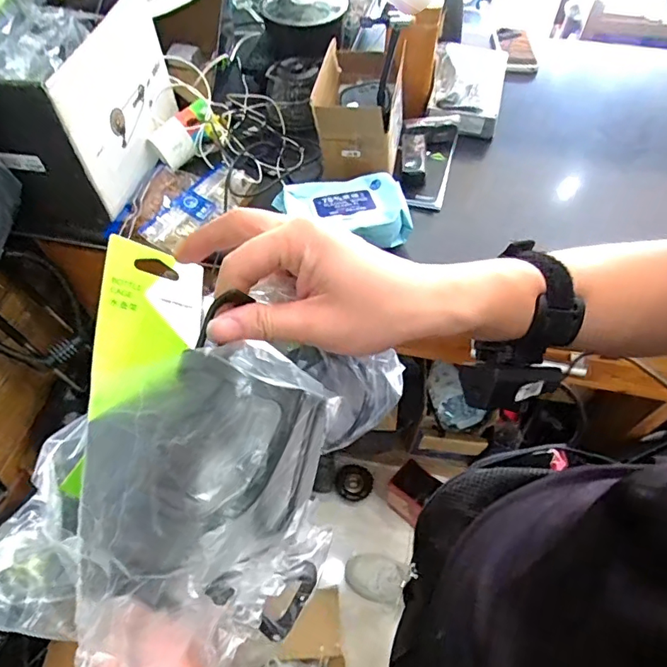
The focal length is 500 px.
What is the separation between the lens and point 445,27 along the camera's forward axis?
0.965m

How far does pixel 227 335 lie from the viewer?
0.873 ft

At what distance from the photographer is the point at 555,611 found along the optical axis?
25.8 cm

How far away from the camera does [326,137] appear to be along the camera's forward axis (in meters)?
0.802

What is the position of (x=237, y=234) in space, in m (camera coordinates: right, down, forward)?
(-0.057, -0.059, 0.299)

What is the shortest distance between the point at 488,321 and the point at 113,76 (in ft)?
2.359

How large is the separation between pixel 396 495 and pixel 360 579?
0.227 meters

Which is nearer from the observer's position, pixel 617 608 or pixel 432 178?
pixel 617 608

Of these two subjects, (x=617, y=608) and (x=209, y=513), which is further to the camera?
(x=617, y=608)

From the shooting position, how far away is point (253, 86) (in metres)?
1.042

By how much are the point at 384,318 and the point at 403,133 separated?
28.71 inches

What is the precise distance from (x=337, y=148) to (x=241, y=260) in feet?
1.987

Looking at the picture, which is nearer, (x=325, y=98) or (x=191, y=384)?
(x=191, y=384)

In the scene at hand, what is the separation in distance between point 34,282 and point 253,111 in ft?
1.776

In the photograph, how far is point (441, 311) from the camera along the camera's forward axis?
0.276 metres

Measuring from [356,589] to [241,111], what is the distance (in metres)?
1.143

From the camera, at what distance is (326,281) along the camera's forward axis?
0.860ft

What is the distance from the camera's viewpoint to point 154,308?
309 millimetres

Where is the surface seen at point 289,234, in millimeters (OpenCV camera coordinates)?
(-23, -51, 260)

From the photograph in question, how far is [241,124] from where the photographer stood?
3.070 feet

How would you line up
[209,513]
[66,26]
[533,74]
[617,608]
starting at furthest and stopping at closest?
[533,74]
[66,26]
[617,608]
[209,513]

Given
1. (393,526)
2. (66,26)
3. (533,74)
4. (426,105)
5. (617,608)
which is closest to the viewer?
(617,608)

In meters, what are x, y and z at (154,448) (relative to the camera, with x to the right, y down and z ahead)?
(-0.079, 0.051, 0.222)
